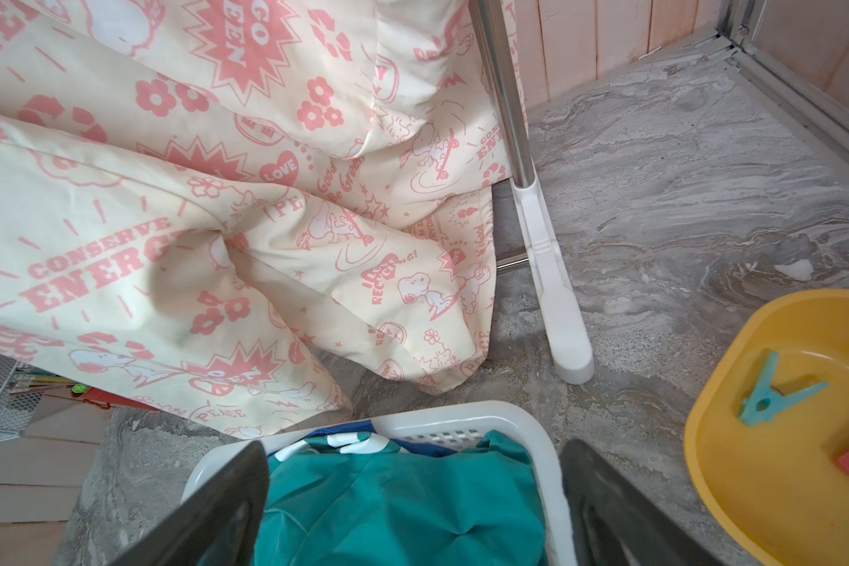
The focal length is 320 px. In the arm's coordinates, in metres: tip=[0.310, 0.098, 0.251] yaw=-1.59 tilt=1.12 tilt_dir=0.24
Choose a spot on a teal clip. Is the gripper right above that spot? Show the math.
Teal clip: at (766, 403)
Where the gripper would land: (523, 484)
Offset right in the image ~ 0.162 m
Offset up in the image ~ 0.048 m
Image right, in the arm's axes = (cos(yaw), sin(yaw)) = (cos(-1.59), sin(-1.59)) = (-0.019, -1.000)
Image up, in the arm's axes = (-sin(yaw), cos(yaw)) = (1.000, -0.019)
Move = offset right * image right + offset up * image up = 0.162 * (-0.019, -1.000) + 0.048 * (1.000, -0.019) = (0.045, -0.163) m
Goal = tip + move = (0.310, 0.098) + (0.045, -0.163) = (0.355, -0.065) m
Distance to move = sqrt(0.045**2 + (-0.163)**2) = 0.169 m
Lined up (within 0.02 m)? 0.169 >= 0.02, so no
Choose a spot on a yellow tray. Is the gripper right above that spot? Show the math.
Yellow tray: at (794, 510)
Where the gripper would land: (523, 484)
Offset right in the image ~ 0.149 m
Offset up in the image ~ -0.011 m
Image right, in the arm's axes = (cos(yaw), sin(yaw)) = (cos(-1.59), sin(-1.59)) = (-0.019, -1.000)
Image up, in the arm's axes = (-sin(yaw), cos(yaw)) = (1.000, -0.019)
Move = offset right * image right + offset up * image up = 0.149 * (-0.019, -1.000) + (-0.011) * (1.000, -0.019) = (-0.014, -0.149) m
Goal = tip + move = (0.310, 0.098) + (-0.014, -0.149) = (0.296, -0.051) m
Distance to move = sqrt((-0.014)**2 + (-0.149)**2) = 0.150 m
Lined up (within 0.02 m)? 0.150 >= 0.02, so no
